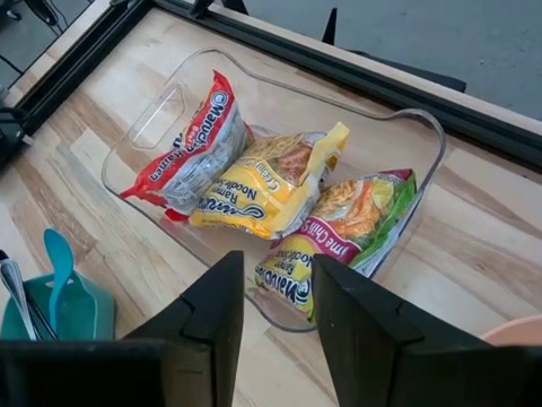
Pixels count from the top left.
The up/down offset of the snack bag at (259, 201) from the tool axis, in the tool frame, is 0.044 m down.
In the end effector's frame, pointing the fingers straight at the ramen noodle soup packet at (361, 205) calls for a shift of 0.067 m right and 0.030 m down.
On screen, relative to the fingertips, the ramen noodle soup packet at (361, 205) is higher.
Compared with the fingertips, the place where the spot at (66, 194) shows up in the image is higher.
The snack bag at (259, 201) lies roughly 0.181 m from the fingertips.
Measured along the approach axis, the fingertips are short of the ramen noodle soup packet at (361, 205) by 0.133 m.
